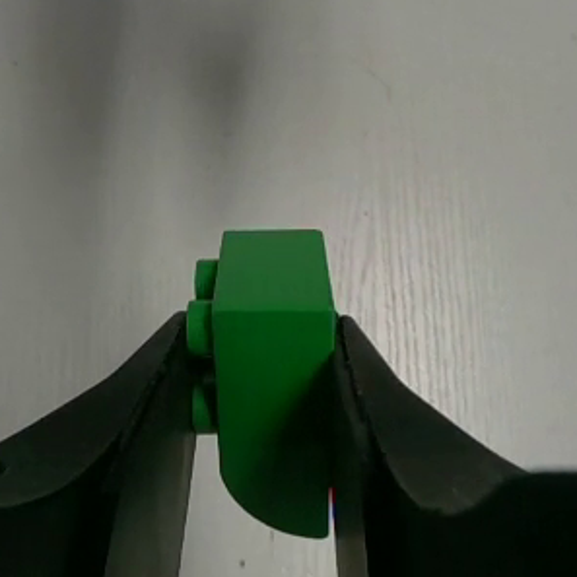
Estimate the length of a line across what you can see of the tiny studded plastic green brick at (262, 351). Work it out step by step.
True span: about 5.3 cm
Opposite edges: (262, 230), (262, 523)
Span in pixels = 523 - 230 = 293 px
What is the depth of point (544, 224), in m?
0.347
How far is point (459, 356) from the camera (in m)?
0.327
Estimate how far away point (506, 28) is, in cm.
37.3
